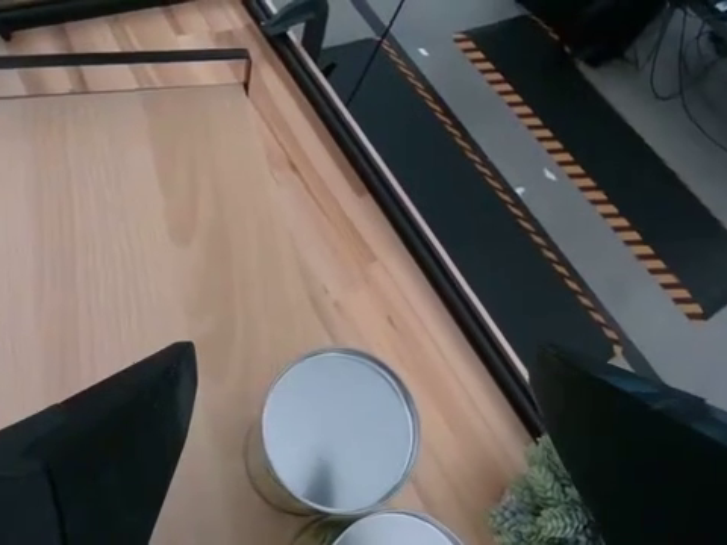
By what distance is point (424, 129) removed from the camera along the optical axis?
1832 mm

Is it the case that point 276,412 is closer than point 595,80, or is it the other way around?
point 276,412

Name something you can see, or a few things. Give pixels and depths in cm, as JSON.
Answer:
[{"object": "small green plant", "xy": [549, 500], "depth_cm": 37.3}]

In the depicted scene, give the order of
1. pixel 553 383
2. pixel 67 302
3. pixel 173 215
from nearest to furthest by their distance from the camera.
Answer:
pixel 553 383 < pixel 67 302 < pixel 173 215

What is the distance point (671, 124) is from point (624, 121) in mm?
250

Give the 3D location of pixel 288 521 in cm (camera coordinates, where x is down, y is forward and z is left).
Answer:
(13.7, 26.6, 4.2)

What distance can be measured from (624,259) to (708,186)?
655 millimetres

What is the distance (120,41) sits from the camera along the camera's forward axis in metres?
0.566

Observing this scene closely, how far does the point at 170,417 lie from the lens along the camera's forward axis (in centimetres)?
8.8

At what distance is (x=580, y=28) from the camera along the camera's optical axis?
2.154 meters

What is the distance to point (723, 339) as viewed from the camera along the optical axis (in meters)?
1.773

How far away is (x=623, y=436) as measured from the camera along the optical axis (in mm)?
83

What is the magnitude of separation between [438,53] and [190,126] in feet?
6.318

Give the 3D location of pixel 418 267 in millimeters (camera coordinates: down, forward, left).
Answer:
(-6, 545, -59)

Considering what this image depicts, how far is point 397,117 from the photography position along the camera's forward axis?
71.71 inches

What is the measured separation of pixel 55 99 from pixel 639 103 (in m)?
2.474

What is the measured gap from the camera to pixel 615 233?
73.19 inches

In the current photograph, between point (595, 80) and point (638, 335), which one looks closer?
point (638, 335)
